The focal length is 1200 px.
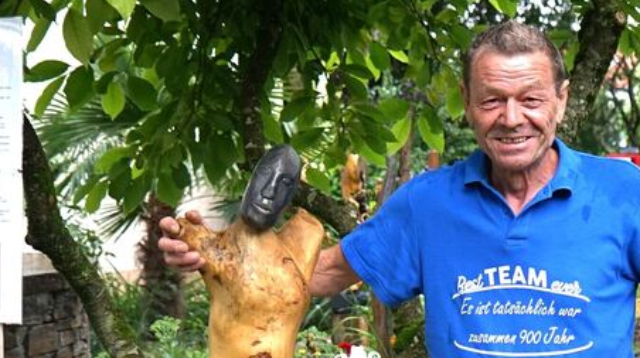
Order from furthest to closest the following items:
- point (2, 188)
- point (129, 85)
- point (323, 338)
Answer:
point (323, 338) > point (129, 85) > point (2, 188)

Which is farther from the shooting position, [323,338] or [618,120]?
[618,120]

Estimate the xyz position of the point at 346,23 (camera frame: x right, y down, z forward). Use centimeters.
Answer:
(8, -48, 369)

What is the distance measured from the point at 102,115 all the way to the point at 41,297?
7.31ft

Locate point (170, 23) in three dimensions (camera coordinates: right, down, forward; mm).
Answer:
(-436, -455, 3527)

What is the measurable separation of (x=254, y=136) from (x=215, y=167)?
20cm

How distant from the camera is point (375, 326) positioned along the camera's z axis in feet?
18.5

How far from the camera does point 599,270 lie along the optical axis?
2.24 metres

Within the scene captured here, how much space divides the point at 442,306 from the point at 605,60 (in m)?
1.26

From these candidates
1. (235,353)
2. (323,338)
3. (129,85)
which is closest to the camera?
(235,353)

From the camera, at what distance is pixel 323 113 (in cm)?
387

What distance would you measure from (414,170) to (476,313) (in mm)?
8313

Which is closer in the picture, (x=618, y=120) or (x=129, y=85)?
(x=129, y=85)

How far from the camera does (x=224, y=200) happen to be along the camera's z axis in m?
8.99

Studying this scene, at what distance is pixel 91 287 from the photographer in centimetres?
322

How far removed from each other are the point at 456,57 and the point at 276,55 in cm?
71

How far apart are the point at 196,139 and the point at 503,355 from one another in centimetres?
159

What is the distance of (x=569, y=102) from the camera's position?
3.30 meters

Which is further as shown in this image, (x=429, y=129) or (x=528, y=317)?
(x=429, y=129)

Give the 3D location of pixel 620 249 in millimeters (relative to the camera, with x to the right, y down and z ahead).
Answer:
(571, 134, 2257)

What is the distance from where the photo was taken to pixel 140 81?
351 cm

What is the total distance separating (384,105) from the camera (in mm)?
3804

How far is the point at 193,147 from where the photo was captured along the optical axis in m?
3.51
